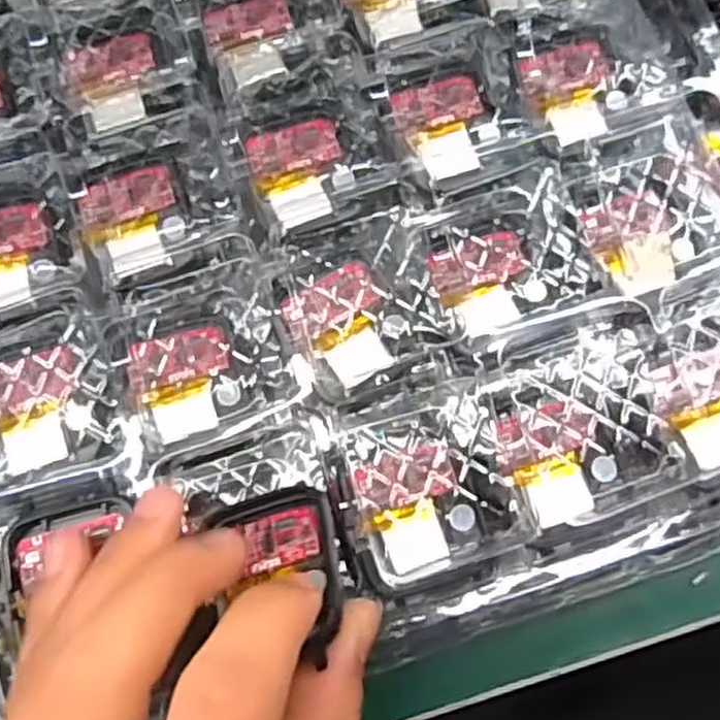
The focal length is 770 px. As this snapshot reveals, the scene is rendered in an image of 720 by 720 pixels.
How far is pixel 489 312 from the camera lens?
0.781 ft

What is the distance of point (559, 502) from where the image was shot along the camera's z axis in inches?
8.89

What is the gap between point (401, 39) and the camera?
10.44 inches

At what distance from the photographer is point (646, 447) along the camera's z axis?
221mm

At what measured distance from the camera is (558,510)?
0.739 ft

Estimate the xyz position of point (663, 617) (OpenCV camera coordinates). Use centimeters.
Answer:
(10.2, 8.6, 26.1)

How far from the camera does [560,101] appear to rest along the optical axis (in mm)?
253

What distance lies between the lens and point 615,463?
0.22m

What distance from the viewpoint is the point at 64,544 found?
197 millimetres

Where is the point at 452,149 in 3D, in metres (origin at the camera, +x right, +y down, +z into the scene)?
(0.031, -0.070, 0.253)

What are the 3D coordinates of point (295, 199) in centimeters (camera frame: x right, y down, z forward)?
(-2.1, -5.2, 24.9)

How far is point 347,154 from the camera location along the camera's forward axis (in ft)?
0.83
